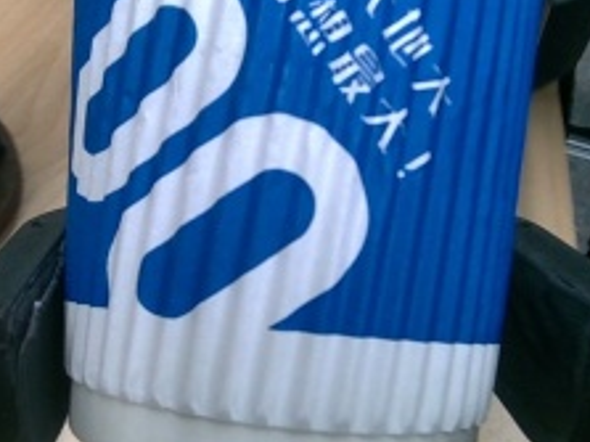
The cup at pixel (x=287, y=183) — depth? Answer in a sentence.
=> The cup at pixel (x=287, y=183) sits 59 millimetres from the camera.
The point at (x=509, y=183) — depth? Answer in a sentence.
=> The point at (x=509, y=183) is at a depth of 70 millimetres.
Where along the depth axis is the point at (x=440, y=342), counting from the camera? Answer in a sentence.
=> Seen from the camera, the point at (x=440, y=342) lies at a depth of 65 millimetres.
